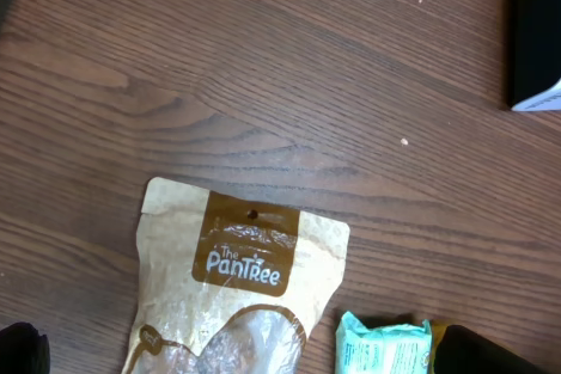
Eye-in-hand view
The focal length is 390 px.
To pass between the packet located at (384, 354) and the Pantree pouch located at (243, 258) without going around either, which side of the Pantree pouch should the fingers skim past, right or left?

right

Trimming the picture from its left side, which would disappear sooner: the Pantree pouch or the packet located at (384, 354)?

the Pantree pouch

